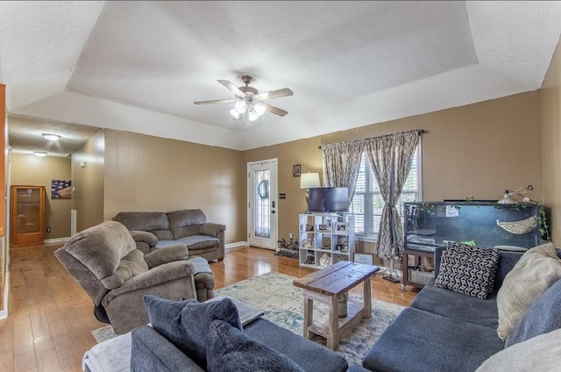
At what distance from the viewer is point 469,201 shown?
10.4 ft

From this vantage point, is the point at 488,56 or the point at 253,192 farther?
the point at 253,192

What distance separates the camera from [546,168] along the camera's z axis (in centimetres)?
282

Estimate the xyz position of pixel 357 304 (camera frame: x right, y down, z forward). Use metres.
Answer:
(0.83, 1.27, 2.73)

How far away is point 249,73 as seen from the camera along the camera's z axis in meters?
3.21

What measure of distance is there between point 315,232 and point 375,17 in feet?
11.0

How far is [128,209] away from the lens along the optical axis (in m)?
4.68

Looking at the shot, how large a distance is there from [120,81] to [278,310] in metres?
3.61

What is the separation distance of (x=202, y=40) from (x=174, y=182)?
3437 mm

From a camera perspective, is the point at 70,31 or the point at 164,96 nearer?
the point at 70,31

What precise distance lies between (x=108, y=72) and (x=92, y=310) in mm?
2892

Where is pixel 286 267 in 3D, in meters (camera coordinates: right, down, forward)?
(0.10, 1.47, 4.57)

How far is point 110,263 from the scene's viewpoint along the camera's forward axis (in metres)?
2.07

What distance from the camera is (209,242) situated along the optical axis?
473cm

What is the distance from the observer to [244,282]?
374 centimetres

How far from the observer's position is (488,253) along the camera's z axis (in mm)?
2229

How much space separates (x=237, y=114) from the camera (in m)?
3.38

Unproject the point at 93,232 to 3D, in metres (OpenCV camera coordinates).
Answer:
(-1.58, 0.40, 2.13)

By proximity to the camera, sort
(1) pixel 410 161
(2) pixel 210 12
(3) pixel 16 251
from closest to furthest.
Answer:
1. (2) pixel 210 12
2. (1) pixel 410 161
3. (3) pixel 16 251

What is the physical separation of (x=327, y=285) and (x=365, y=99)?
9.85 feet

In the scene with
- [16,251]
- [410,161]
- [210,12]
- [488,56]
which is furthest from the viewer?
[16,251]

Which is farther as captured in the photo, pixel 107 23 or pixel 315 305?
pixel 315 305

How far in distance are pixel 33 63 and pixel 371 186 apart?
15.4 feet
